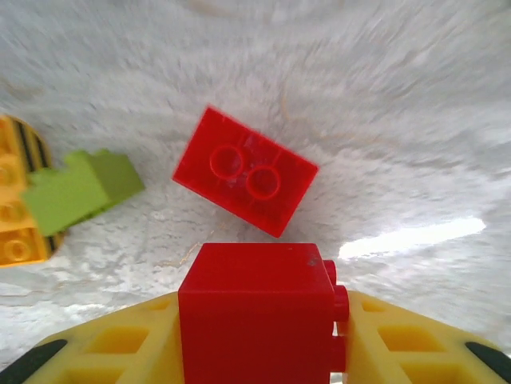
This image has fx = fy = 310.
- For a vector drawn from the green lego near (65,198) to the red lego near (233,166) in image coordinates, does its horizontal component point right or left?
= right
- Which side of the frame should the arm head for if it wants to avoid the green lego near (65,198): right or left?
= right
